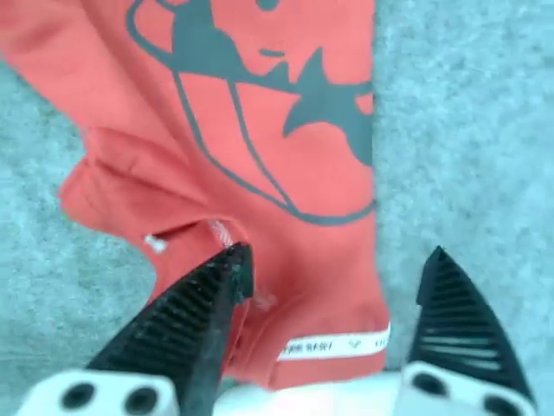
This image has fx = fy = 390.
- The printed cloth at x=252, y=147 is how far from the camera?
(A) 153 millimetres
(B) 74 millimetres
- (A) 153 millimetres
- Does the point at x=525, y=91 lie farther from the camera than the point at x=161, y=331?
(A) No
(B) Yes
- (B) Yes
- The point at x=351, y=213: less than 400 millimetres from camera?
(A) Yes
(B) No
- (A) Yes
- Which is more close to camera, the point at x=73, y=25 or the point at x=296, y=336?
(A) the point at x=296, y=336
(B) the point at x=73, y=25
- (B) the point at x=73, y=25
- depth from camera for the point at x=240, y=38
(A) 145 millimetres
(B) 78 millimetres
(C) 42 millimetres
(D) 23 millimetres
- (A) 145 millimetres
- Range to the point at x=223, y=105?
(A) 243 millimetres
(B) 93 millimetres
(C) 392 millimetres
(D) 150 millimetres
- (D) 150 millimetres
- Using depth, how far is the printed cloth at x=252, y=147 from the point at x=161, y=331?
(A) 20 millimetres
(B) 32 millimetres
(C) 82 millimetres
(D) 51 millimetres
- (C) 82 millimetres
